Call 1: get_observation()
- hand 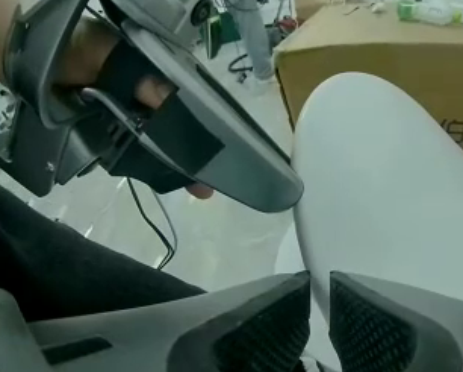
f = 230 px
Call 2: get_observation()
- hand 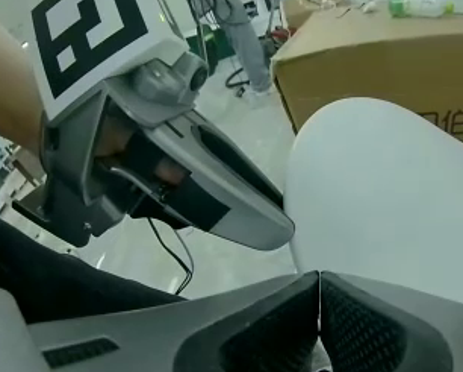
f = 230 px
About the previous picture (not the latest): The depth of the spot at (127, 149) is 14.3 centimeters.
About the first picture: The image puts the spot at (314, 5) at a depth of 199.1 centimeters.
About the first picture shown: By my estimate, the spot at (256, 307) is 7.9 centimeters from the camera.
